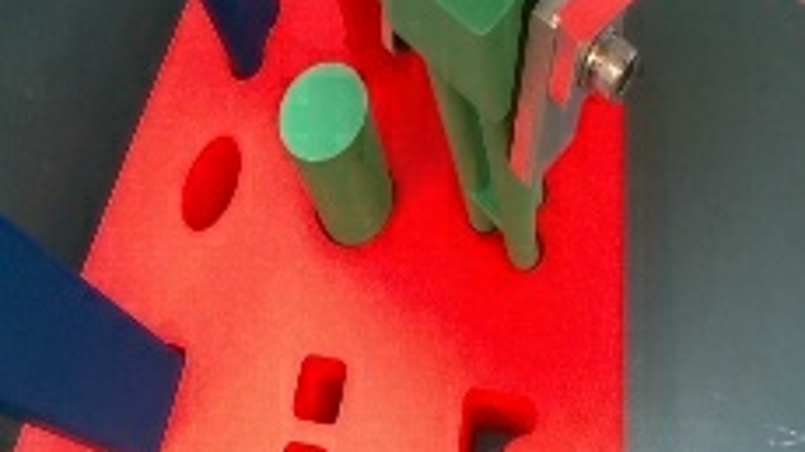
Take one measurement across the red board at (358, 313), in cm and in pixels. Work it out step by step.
Actual span ≈ 22.4 cm
Endpoints: (99, 238), (620, 389)
Apparent span = √((620 − 99)² + (389 − 238)²) = 542 px
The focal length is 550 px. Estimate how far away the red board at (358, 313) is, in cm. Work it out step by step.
Distance = focal length × actual span ÷ apparent span = 550 × 22.4 ÷ 542 = 22.7 cm
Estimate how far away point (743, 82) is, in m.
0.295
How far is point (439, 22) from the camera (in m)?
0.115
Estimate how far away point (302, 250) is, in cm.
22.8
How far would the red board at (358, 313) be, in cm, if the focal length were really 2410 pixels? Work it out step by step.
Distance = focal length × actual span ÷ apparent span = 2410 × 22.4 ÷ 542 = 99.6 cm
